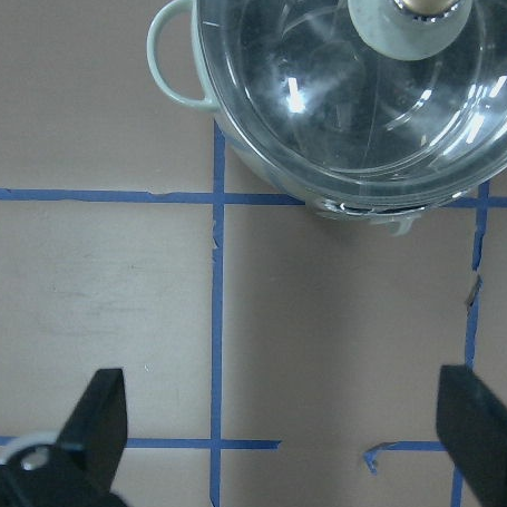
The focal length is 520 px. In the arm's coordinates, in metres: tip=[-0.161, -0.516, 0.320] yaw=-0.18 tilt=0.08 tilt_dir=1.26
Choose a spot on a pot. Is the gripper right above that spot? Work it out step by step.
Pot: pixel (379, 113)
Going straight down, the gripper lands at: (260, 254)
Offset right in the picture ≈ 0.092 m
Offset up in the picture ≈ 0.115 m
Picture right, in the arm's axes = (cos(yaw), sin(yaw)) = (cos(-0.18), sin(-0.18)) = (0.984, -0.179)
Picture up, in the arm's axes = (-sin(yaw), cos(yaw)) = (0.179, 0.984)
Move = offset right · picture right + offset up · picture up = 0.092 · (0.984, -0.179) + 0.115 · (0.179, 0.984) = (0.111, 0.097) m
New position = tip + move = (-0.161, -0.516) + (0.111, 0.097) = (-0.050, -0.419) m
Length of the move = √(0.111² + 0.097²) = 0.147 m
Lined up (within 0.02 m)? 0.147 ≥ 0.02, so no
